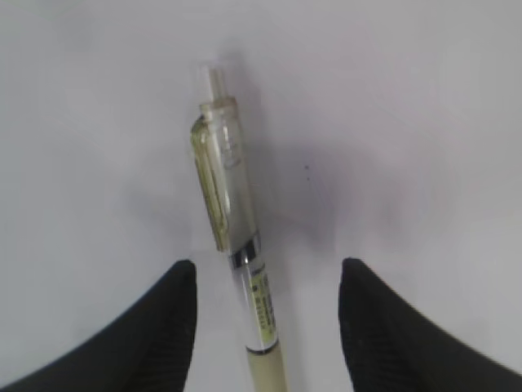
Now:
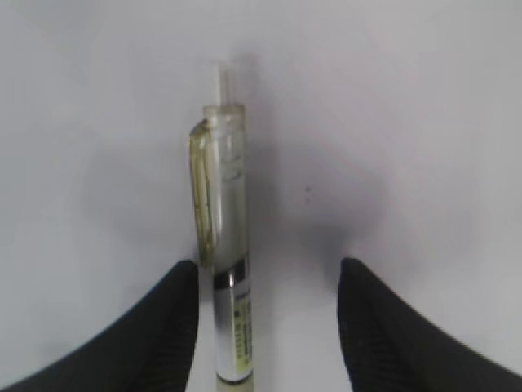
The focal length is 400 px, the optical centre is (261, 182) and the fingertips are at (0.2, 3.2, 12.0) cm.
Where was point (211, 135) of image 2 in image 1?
[209, 129]
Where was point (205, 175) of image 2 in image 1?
[210, 168]
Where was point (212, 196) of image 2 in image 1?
[218, 186]
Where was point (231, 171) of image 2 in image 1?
[231, 159]
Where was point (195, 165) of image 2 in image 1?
[200, 161]
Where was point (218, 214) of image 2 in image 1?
[225, 200]
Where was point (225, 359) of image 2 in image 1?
[250, 331]
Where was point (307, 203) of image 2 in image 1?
[308, 180]
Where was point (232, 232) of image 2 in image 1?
[239, 216]
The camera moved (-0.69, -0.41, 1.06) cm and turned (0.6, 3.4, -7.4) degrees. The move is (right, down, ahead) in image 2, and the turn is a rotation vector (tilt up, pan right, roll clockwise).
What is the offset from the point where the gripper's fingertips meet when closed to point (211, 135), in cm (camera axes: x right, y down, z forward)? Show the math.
Match in image 1: (209, 129)
Lens distortion: small
Without the rotation = (209, 129) rotated by (-0.6, -3.4, 7.4) degrees = (192, 125)
Shift in x = 192 - 211 = -19 px
Pixels from centre = 192 - 261 = -69 px
Depth = (focal length * move right - pixels from centre * move ahead) / shift = (400 * (-0.69) - (-69) * 1.06) / (-19) = (-276 - (-73.14)) / (-19) = -202.86 / (-19) = 10.7 cm
Right of the camera = (x - centre x) * depth / focal length = (211 - 261) * 10.7 / 400 = -1.3 cm
Down from the camera = (y - centre y) * depth / focal length = (135 - 182) * 10.7 / 400 = -1.3 cm
Offset = (right, down, depth) - fingertips = (-1.3, -1.3, 10.7) - (0.2, 3.2, 12.0) = (-1.5, -4.5, -1.3) cm
Between the fingers? no
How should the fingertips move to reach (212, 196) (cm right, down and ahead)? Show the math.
Match in image 1: (218, 186)
Lens distortion: small
Without the rotation = (218, 186) rotated by (-0.6, -3.4, 7.4) degrees = (193, 183)
Shift in x = 193 - 212 = -19 px
Pixels from centre = 193 - 261 = -68 px
Depth = (focal length * move right - pixels from centre * move ahead) / shift = (400 * (-0.69) - (-68) * 1.06) / (-19) = (-276 - (-72.08)) / (-19) = -203.92 / (-19) = 10.7 cm
Right of the camera = (x - centre x) * depth / focal length = (212 - 261) * 10.7 / 400 = -1.3 cm
Down from the camera = (y - centre y) * depth / focal length = (196 - 182) * 10.7 / 400 = 0.4 cm
Offset = (right, down, depth) - fingertips = (-1.3, 0.4, 10.7) - (0.2, 3.2, 12.0) = (-1.5, -2.8, -1.3) cm
Between the fingers? no
